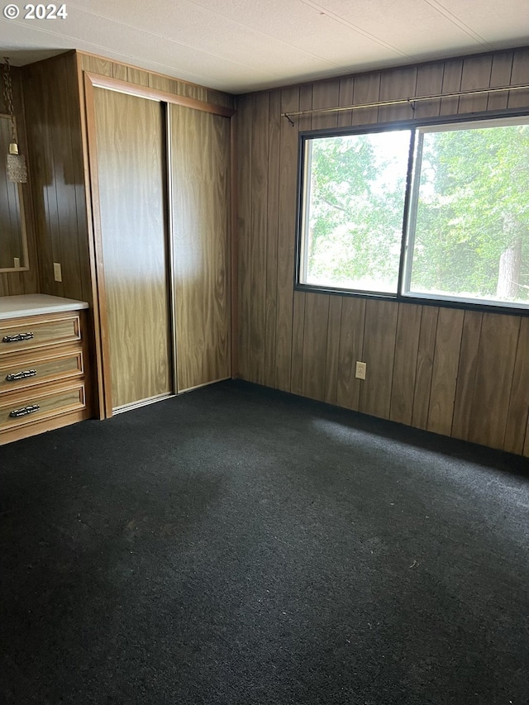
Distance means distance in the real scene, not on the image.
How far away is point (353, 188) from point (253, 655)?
2920 mm

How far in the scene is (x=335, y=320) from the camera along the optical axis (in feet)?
12.5

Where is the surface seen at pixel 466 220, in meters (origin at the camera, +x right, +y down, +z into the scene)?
(1.21, -0.79, 3.09)

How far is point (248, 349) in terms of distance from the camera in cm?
446

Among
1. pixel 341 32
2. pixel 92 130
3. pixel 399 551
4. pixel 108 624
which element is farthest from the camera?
pixel 92 130

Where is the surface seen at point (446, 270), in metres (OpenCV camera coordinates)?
(1.14, -0.51, 3.24)

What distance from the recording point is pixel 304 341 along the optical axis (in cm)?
402

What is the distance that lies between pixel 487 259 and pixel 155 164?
230 centimetres

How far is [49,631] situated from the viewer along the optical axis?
174 centimetres

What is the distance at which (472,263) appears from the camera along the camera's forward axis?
10.2ft

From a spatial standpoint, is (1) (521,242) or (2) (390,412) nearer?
(1) (521,242)

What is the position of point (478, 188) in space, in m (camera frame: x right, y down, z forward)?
(1.25, -0.96, 3.01)

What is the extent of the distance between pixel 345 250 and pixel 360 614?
2.52 m

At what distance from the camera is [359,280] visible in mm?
3682

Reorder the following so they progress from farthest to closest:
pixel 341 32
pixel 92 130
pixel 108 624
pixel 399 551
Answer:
1. pixel 92 130
2. pixel 341 32
3. pixel 399 551
4. pixel 108 624

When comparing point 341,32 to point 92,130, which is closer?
point 341,32

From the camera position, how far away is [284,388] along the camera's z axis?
4.24 meters

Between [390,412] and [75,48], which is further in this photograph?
[390,412]

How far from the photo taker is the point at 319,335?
392 centimetres

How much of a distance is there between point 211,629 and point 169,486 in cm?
101

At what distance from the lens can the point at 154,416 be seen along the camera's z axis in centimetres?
366

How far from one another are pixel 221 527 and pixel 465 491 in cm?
129

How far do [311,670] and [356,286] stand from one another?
2.61m
